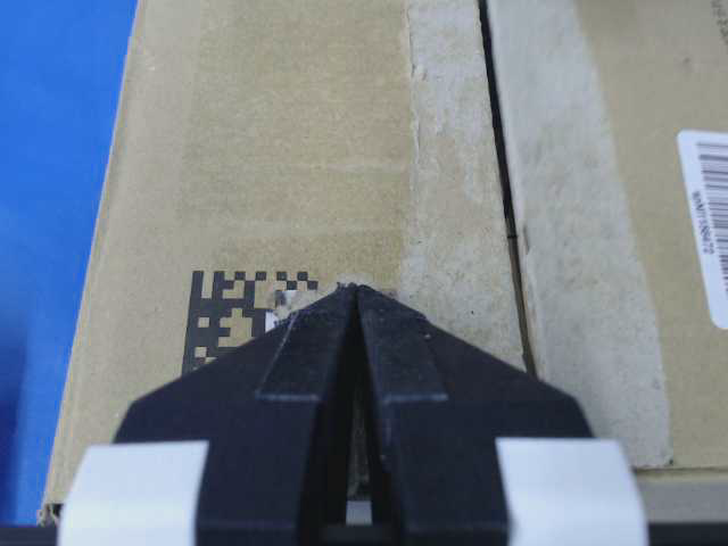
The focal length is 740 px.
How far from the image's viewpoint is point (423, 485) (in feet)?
0.271

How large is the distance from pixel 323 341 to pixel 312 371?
0.013 metres

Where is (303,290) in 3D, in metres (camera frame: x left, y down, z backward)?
(0.013, 0.002, -0.176)

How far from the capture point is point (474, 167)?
0.195 meters

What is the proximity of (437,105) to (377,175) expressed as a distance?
30 millimetres

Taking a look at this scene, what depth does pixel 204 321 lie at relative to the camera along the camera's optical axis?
171mm

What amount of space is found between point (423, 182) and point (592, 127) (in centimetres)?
4.8

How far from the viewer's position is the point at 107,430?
6.20 inches

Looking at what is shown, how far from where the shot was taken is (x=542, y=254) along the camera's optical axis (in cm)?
17.9

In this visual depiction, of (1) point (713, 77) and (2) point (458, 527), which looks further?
(1) point (713, 77)

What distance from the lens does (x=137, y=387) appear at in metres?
0.163

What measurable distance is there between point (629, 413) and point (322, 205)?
88 mm

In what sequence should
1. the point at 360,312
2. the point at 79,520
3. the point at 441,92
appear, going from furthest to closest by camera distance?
the point at 441,92 > the point at 360,312 > the point at 79,520

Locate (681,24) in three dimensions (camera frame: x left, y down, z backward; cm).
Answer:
(-9.6, -7.7, -21.9)

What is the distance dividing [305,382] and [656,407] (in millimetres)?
92

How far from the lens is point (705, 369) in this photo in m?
0.165

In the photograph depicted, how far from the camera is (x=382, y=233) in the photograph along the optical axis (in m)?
0.185

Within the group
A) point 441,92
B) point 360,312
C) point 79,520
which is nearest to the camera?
point 79,520

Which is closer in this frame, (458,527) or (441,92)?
(458,527)

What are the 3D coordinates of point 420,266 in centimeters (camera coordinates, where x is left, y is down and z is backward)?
(-1.5, -0.4, -18.0)

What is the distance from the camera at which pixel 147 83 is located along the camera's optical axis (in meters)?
0.205

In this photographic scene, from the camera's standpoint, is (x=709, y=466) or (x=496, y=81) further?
(x=496, y=81)

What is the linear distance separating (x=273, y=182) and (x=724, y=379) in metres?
0.117
